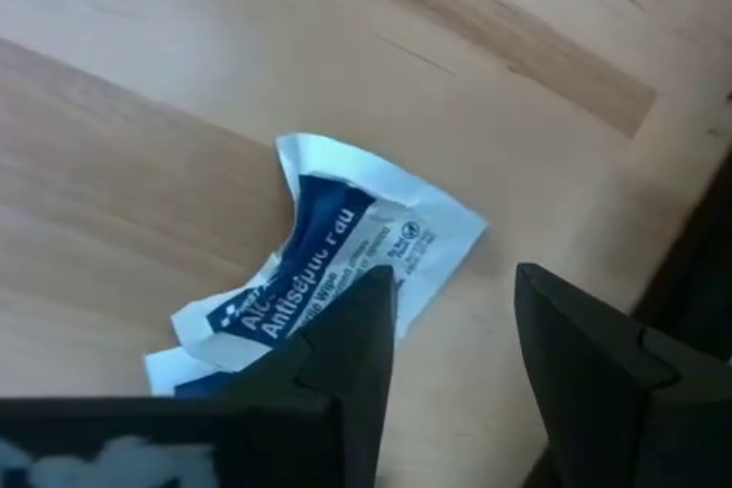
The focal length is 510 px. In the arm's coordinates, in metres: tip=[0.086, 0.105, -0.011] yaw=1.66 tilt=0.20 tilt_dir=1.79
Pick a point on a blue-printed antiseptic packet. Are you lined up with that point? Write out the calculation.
Blue-printed antiseptic packet: at (376, 217)
Going straight down, the gripper lands at: (462, 280)
Error right in the image: about -0.019 m
Error up in the image: about 0.016 m
Image right, in the arm's axes = (cos(yaw), sin(yaw)) = (cos(1.66), sin(1.66)) = (-0.089, 0.996)
Image up, in the arm's axes = (-sin(yaw), cos(yaw)) = (-0.996, -0.089)
Move = error right * image right + error up * image up = -0.019 * (-0.089, 0.996) + 0.016 * (-0.996, -0.089) = (-0.014, -0.020) m
New position = tip + move = (0.086, 0.105) + (-0.014, -0.020) = (0.072, 0.085) m
Distance to move = sqrt((-0.014)^2 + (-0.020)^2) = 0.024 m
Lined up (within 0.02 m)? 0.024 >= 0.02, so no
